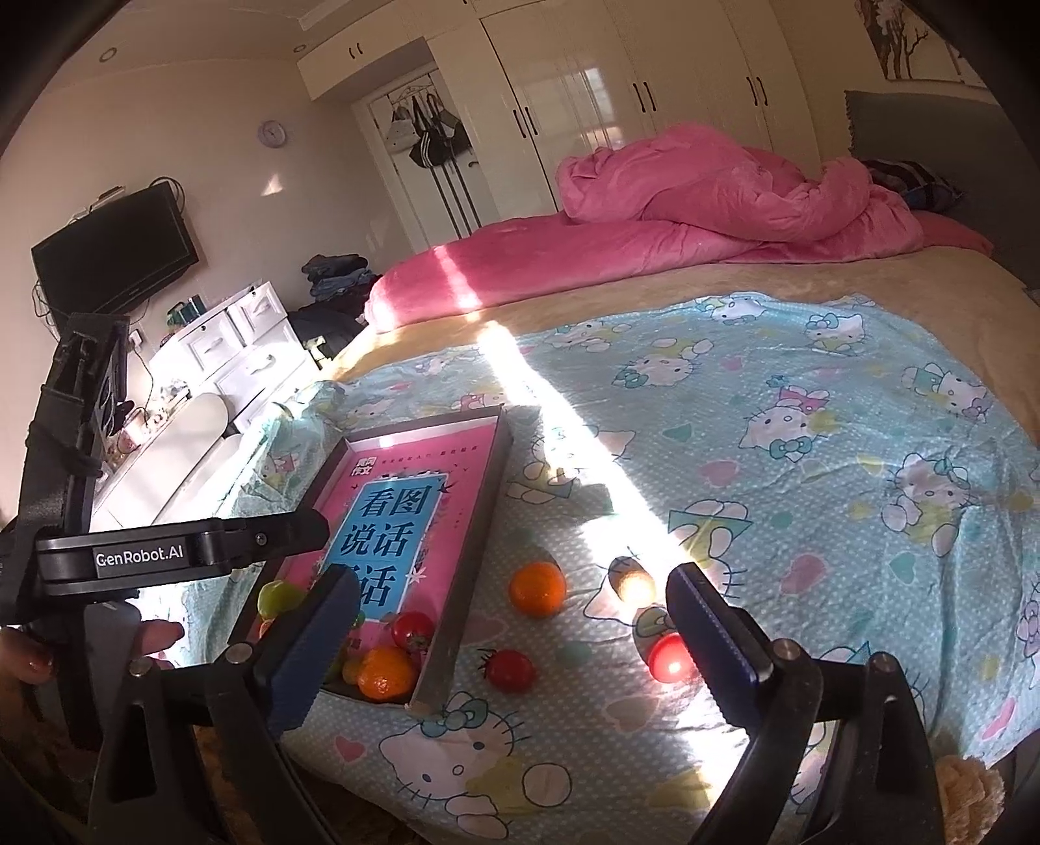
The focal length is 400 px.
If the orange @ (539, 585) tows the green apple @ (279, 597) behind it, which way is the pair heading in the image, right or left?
right
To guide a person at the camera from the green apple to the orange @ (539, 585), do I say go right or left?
right
